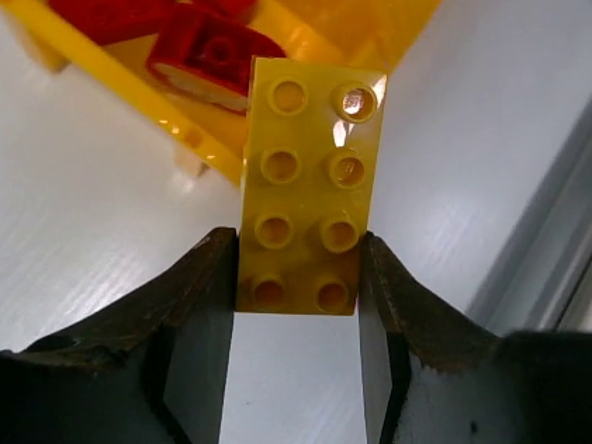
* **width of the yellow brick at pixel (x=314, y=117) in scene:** 0.031 m
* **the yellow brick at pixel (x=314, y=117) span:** 0.062 m
